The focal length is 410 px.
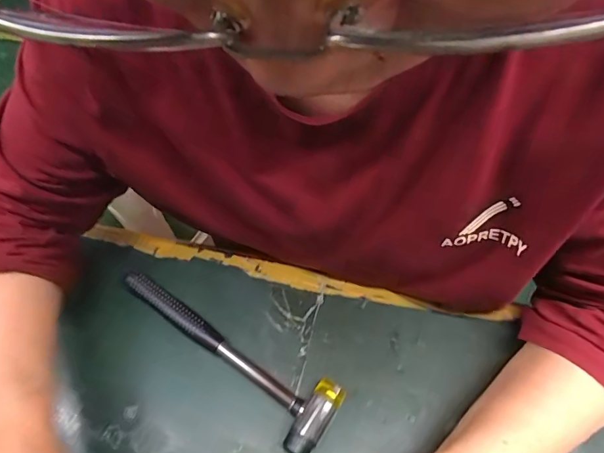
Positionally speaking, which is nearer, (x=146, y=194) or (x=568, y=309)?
(x=568, y=309)

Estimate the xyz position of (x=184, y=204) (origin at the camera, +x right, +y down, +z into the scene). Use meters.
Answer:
(-0.104, -0.019, 0.358)

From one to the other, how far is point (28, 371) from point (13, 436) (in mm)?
49

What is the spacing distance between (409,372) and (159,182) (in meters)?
0.268

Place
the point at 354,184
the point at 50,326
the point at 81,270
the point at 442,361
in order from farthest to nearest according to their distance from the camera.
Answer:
1. the point at 81,270
2. the point at 442,361
3. the point at 50,326
4. the point at 354,184

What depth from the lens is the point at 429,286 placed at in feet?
1.153

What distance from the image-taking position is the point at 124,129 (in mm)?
294

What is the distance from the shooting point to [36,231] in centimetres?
33.4

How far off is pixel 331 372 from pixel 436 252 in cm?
14.4

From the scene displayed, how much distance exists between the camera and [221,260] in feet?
1.403

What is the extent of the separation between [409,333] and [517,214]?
0.161 metres

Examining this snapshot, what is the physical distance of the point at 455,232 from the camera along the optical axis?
0.288 meters

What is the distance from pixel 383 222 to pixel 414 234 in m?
0.024

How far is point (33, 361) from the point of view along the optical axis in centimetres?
28.6

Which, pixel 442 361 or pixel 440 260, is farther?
pixel 442 361

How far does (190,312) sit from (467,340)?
250 millimetres

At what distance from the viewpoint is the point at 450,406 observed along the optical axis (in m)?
0.339

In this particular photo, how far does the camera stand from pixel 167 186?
0.336m

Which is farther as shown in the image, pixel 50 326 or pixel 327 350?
pixel 327 350

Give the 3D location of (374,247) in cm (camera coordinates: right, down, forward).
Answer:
(5.8, 1.7, 32.8)

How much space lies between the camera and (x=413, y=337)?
1.239ft

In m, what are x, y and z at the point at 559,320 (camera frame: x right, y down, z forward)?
(0.193, 0.070, 0.314)

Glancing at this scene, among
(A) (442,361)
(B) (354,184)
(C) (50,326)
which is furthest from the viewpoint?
(A) (442,361)
